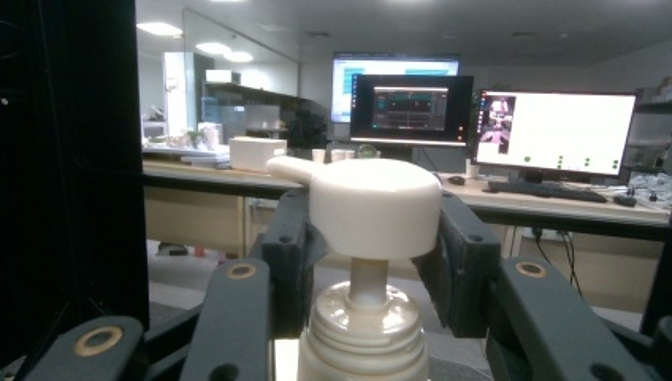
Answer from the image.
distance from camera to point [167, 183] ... 1.1 m
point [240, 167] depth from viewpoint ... 1.6 m
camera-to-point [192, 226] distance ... 1.8 m
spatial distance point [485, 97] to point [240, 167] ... 1.2 m
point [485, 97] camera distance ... 1.6 m
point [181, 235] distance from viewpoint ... 1.8 m
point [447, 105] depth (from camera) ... 1.7 m
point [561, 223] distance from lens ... 0.9 m
